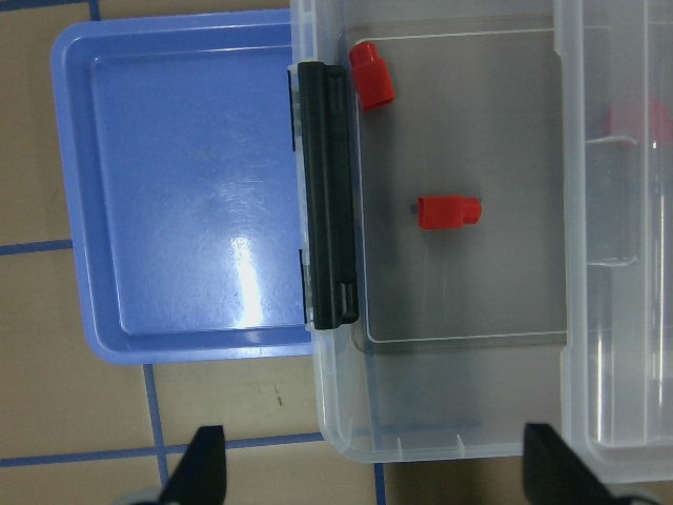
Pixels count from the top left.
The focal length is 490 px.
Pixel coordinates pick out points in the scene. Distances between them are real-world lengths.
Checking: how far is pixel x=542, y=154 from pixel x=95, y=163? Tell me briefly.
Answer:
45 cm
distance camera pixel x=45, y=481
Answer in a sentence.
Answer:
It's 54 cm away.
Looking at this photo, what's the depth of pixel x=95, y=422? Answer in a sentence.
Answer:
It's roughly 53 cm from the lens.
